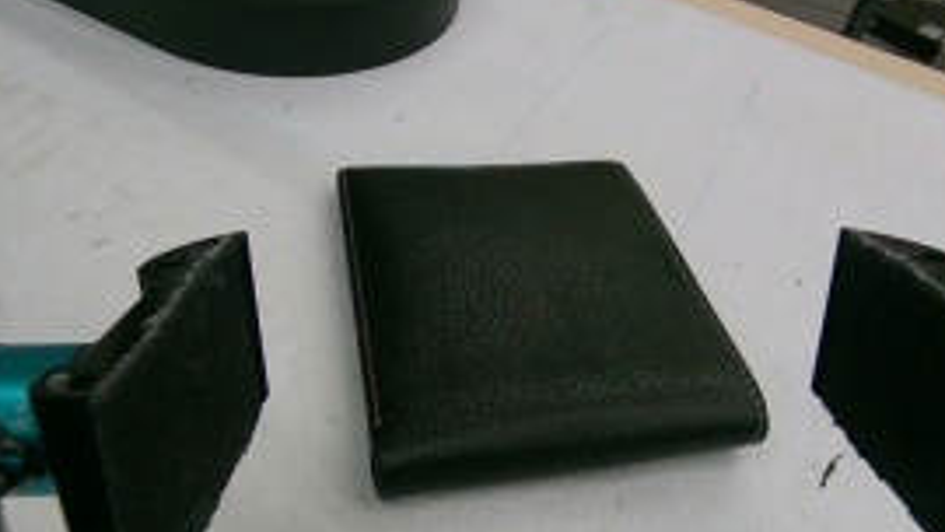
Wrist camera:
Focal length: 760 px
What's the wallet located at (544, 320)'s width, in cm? 9 centimeters
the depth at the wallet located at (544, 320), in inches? 8 inches
